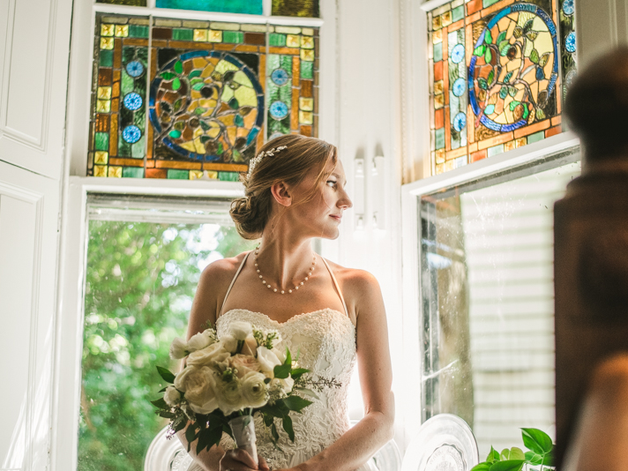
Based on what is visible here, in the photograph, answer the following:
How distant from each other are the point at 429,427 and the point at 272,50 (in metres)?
2.05

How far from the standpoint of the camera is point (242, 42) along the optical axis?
3390 millimetres

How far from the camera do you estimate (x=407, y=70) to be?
335 cm

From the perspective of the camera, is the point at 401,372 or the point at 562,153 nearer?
the point at 562,153

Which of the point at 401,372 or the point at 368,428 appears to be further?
the point at 401,372

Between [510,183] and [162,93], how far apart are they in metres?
1.78

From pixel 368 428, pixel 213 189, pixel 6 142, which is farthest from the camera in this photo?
pixel 213 189

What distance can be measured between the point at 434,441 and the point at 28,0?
2558mm

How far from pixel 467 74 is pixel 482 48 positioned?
0.45 ft

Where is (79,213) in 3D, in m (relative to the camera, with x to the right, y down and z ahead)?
(-1.13, -0.11, 3.10)

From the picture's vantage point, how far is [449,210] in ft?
10.1

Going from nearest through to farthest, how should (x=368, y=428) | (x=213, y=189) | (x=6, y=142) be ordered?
(x=368, y=428), (x=6, y=142), (x=213, y=189)

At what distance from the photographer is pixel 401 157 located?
3.31 meters

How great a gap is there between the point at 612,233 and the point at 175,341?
148 centimetres

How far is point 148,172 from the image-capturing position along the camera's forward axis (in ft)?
10.6

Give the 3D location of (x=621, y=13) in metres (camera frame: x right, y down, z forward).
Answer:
(1.01, -0.73, 2.11)

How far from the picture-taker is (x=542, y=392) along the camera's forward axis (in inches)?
103

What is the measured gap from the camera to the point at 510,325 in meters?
2.74

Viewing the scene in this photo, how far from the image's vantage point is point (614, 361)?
1.03 ft

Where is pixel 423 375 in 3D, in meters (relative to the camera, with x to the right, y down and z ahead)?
(0.53, 0.68, 3.09)

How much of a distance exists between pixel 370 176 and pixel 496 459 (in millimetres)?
1577

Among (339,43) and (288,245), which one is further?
(339,43)

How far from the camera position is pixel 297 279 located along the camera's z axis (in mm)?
2481
